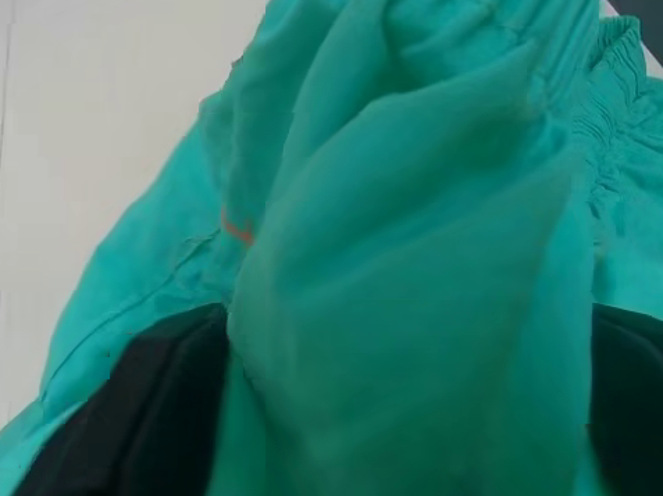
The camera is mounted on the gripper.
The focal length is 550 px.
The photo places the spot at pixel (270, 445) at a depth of 8.3cm.
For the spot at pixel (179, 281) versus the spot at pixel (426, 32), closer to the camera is the spot at pixel (426, 32).
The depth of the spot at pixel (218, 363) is 8.4cm.
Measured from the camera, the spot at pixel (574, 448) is 7.4cm away.
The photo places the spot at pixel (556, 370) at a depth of 7.4cm.
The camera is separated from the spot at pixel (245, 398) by 8.5cm.
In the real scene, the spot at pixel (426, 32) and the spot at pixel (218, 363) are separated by 5.9cm, point to point.
